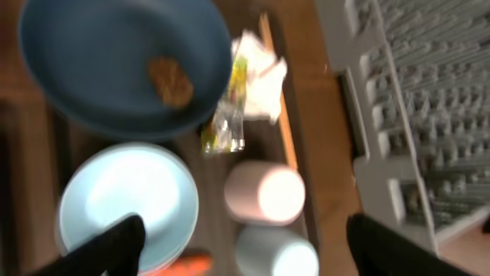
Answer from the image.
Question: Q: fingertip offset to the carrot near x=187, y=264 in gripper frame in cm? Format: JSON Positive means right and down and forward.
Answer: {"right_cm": -6.4, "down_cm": 17.1, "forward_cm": 11.2}

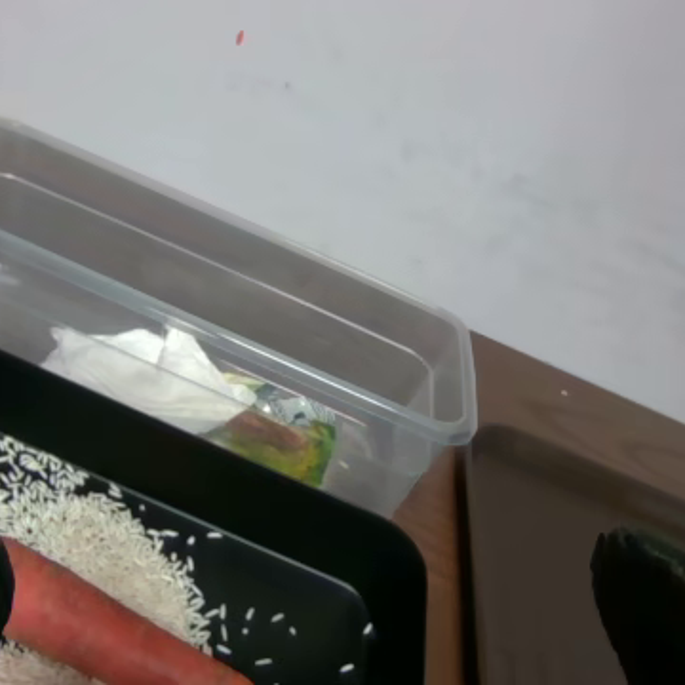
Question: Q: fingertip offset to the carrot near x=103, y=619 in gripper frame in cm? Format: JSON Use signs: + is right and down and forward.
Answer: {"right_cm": -7.0, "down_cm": 11.1, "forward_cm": 8.1}

